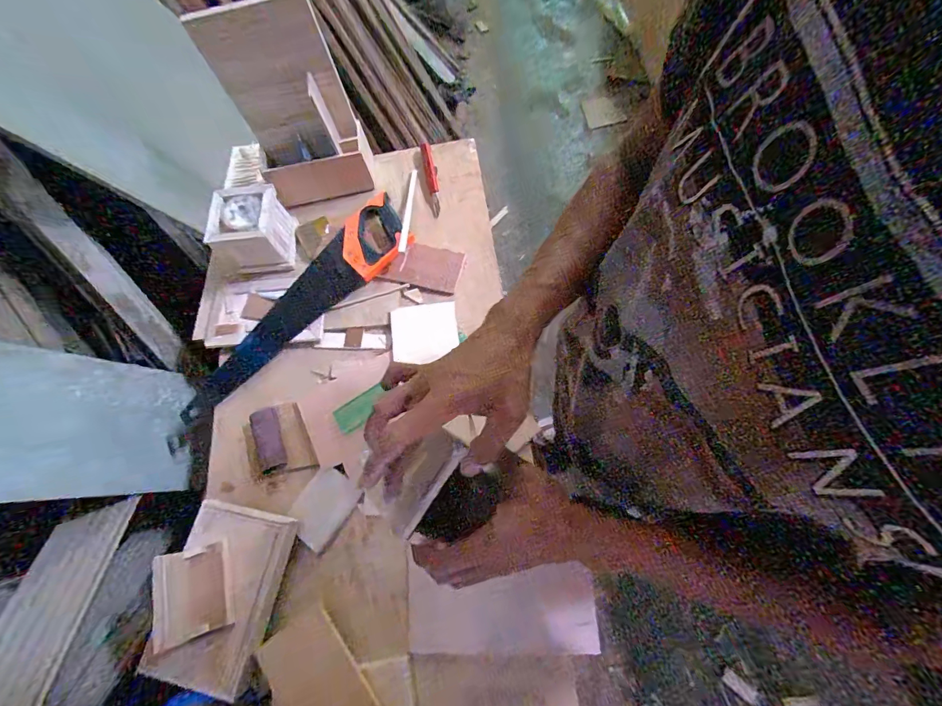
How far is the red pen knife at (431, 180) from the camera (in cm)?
80.4
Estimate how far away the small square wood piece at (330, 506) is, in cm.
60.3
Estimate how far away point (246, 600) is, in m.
0.517
